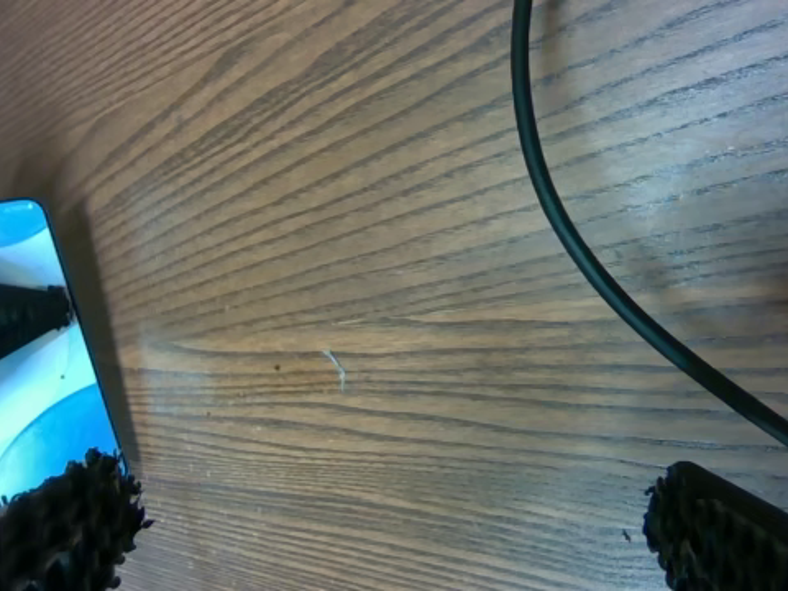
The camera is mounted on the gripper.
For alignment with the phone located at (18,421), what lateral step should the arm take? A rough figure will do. Looks like 0.19 m left.
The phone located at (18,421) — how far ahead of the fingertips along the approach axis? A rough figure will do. Approx. 0.13 m.
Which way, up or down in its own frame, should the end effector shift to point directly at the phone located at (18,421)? Go down.
